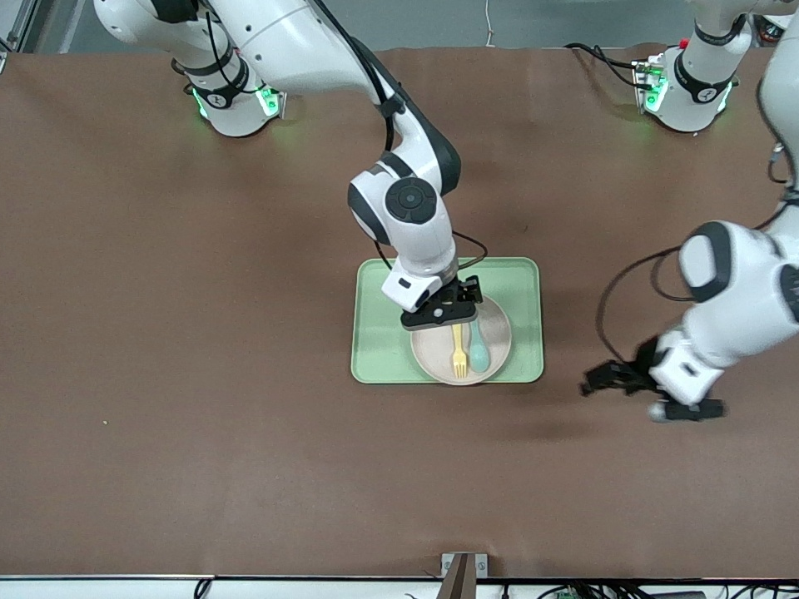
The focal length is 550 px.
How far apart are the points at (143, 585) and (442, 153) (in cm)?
91.5
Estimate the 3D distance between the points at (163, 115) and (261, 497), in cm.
94.1
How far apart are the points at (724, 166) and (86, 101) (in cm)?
153.0
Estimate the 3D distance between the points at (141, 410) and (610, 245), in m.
1.01
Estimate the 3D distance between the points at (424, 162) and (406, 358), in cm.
44.4
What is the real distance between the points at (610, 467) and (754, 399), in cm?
31.6
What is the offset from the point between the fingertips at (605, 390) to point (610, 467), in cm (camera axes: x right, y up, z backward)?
4.4, -16.6, -13.1
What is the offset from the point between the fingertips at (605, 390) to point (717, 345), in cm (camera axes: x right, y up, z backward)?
8.0, 9.1, 21.7
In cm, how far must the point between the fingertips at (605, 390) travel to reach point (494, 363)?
25.1
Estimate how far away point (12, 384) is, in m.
1.10
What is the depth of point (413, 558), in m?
0.97
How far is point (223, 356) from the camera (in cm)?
111.6
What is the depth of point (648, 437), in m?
1.04
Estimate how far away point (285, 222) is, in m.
1.23
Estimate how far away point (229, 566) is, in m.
0.97
